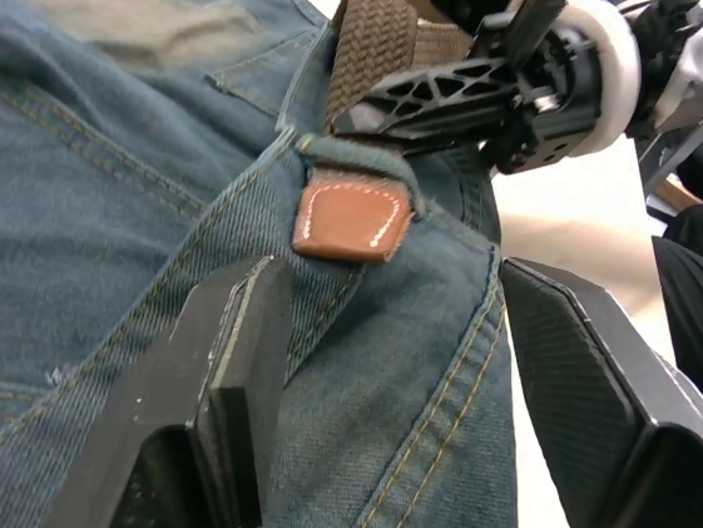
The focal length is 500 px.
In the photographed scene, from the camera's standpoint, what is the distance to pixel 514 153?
8.05 inches

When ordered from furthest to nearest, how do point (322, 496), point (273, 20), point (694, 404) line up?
point (273, 20), point (322, 496), point (694, 404)

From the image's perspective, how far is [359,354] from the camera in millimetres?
138

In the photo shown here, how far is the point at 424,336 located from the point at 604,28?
139mm

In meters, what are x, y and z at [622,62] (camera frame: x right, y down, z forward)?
(0.103, -0.077, 0.181)

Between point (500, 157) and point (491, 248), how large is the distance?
0.047m

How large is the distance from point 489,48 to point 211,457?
7.27 inches

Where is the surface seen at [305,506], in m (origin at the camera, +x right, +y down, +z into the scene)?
(-0.010, 0.053, 0.108)

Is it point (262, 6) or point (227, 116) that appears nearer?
point (227, 116)

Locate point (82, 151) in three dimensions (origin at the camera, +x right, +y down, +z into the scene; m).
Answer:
(-0.096, -0.040, 0.176)

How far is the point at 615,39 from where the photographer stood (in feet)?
0.592

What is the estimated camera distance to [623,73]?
182mm

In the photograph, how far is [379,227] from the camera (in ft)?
0.452

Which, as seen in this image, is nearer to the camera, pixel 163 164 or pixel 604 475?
pixel 604 475

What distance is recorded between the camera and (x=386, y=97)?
0.178 meters

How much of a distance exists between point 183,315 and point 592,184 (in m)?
0.357

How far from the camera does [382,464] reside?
0.118 metres

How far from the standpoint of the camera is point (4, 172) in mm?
160

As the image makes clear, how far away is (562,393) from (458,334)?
80 mm

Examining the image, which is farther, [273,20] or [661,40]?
[273,20]

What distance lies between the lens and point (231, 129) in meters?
0.223

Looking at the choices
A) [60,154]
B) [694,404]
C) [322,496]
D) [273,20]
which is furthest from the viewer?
[273,20]

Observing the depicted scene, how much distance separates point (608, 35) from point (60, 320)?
20.7 cm
